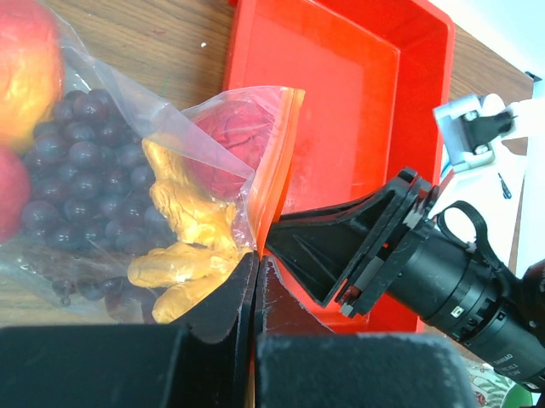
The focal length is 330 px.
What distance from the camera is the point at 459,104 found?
181 millimetres

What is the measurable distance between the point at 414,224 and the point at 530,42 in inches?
25.95

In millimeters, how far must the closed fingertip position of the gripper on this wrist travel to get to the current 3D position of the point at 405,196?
95

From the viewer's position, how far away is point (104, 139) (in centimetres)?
25.4

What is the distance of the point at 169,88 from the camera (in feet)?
1.07

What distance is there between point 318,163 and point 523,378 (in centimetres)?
28.6

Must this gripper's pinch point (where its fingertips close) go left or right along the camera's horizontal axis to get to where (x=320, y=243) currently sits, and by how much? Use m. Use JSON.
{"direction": "right", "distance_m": 0.038}

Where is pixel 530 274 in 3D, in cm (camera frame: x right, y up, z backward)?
(13.9, -3.8, -18.0)

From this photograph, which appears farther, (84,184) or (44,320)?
(44,320)

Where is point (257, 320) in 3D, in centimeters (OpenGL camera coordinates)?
(-0.5, -2.7, -7.8)

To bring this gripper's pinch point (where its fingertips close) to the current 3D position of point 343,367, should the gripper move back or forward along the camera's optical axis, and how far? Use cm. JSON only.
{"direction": "back", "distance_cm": 11.7}

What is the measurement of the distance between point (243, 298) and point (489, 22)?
0.70 metres

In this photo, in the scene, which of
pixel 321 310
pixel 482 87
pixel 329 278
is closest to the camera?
pixel 329 278

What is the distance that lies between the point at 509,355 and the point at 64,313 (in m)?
0.33

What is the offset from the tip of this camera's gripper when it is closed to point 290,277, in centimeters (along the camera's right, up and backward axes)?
(2.3, -5.9, -24.2)

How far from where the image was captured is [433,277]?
0.661ft

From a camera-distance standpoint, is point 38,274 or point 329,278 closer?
point 329,278

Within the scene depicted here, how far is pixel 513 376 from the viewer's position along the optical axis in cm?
19.9

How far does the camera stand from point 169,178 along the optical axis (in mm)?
200

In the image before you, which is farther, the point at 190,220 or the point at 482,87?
the point at 482,87

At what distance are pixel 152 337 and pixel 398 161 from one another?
0.47 metres

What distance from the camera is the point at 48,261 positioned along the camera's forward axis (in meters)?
0.25

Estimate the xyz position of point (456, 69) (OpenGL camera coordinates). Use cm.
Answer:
(30.8, 23.7, -56.6)

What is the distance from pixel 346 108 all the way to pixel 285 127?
29.5 cm

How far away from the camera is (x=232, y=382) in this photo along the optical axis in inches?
2.22

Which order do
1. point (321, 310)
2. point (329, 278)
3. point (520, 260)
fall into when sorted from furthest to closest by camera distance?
point (520, 260) > point (321, 310) > point (329, 278)

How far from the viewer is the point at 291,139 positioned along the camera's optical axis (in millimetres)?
166
